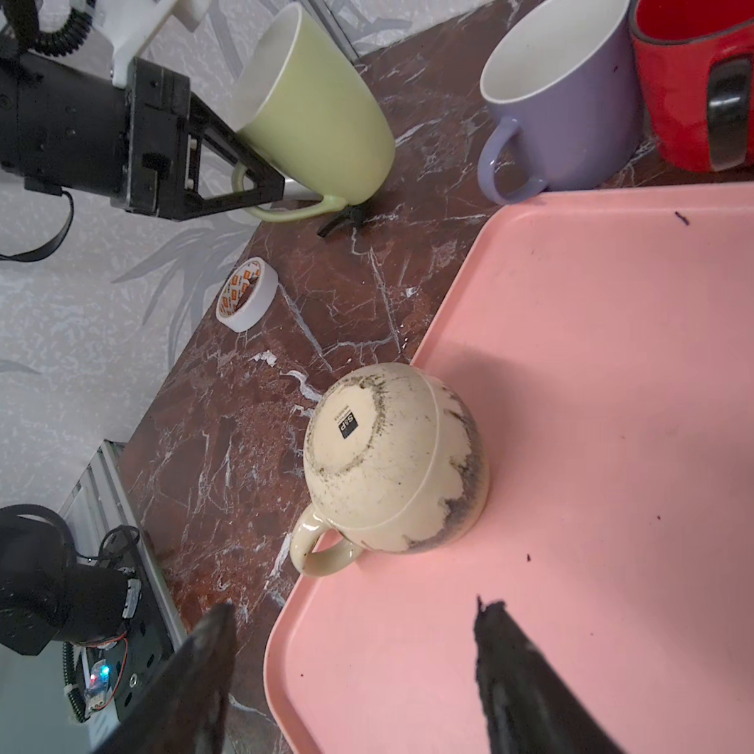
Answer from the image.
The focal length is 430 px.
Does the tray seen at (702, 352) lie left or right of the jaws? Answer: Right
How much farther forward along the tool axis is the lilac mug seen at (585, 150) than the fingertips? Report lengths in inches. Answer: Approx. 9.7 in
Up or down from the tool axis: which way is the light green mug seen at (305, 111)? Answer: Up
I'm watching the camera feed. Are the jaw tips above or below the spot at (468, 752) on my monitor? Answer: Above
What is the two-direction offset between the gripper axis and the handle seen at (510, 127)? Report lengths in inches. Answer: Right by 4.2 in; up by 4.0 in
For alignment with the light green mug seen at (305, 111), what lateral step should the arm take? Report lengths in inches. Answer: Left by 0.9 in
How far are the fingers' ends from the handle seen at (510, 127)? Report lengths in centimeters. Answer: Approx. 28.7 cm
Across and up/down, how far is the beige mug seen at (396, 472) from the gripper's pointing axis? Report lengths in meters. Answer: Right by 0.025 m; down by 0.041 m
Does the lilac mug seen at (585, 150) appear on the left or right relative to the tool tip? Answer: Right
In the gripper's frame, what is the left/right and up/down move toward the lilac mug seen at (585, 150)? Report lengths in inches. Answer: Right by 6.2 in; up by 3.5 in
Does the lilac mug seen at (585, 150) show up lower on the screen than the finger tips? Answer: No
